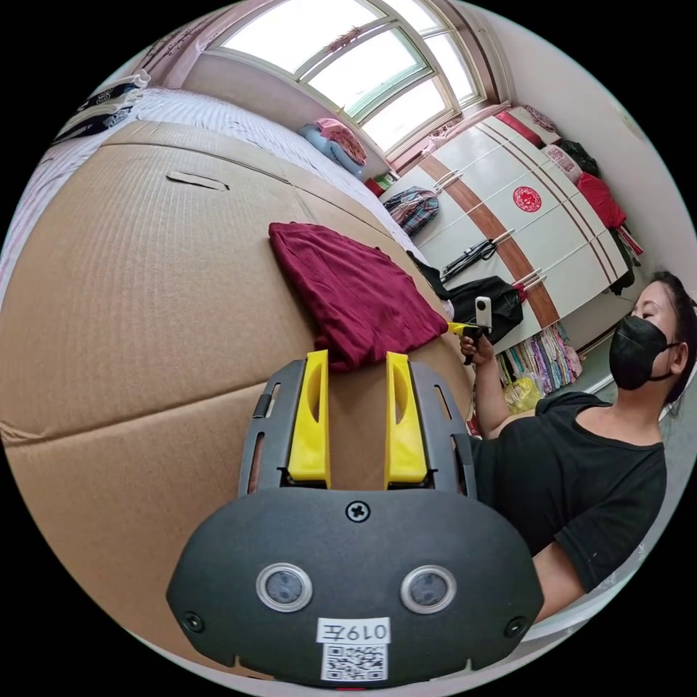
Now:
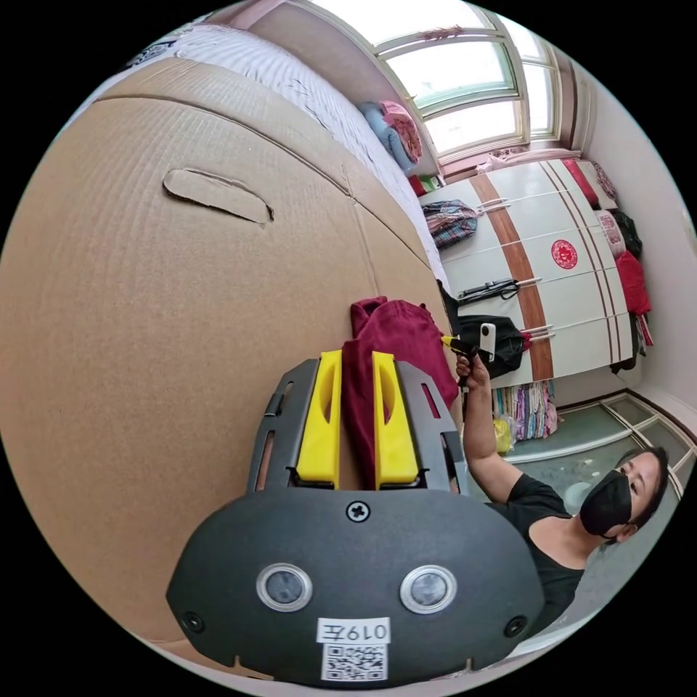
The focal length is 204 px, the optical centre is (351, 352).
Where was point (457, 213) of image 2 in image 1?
[416, 198]
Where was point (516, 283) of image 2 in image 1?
[492, 242]
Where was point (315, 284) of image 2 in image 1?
[258, 212]
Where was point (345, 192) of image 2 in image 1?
[284, 180]
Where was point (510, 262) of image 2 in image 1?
[480, 225]
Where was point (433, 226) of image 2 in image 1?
[399, 217]
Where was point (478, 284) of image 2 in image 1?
[458, 255]
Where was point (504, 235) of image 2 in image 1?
[466, 203]
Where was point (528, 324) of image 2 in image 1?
[516, 275]
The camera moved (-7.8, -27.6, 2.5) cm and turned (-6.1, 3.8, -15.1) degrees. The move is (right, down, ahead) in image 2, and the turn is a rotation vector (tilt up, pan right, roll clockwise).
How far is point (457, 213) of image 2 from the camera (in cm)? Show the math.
Same point in image 1: (416, 198)
Lens distortion: too large to triangulate
Estimated depth ~ 228.8 cm
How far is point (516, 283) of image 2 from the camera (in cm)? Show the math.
Same point in image 1: (492, 242)
Lens distortion: too large to triangulate
Estimated depth ~ 214.4 cm
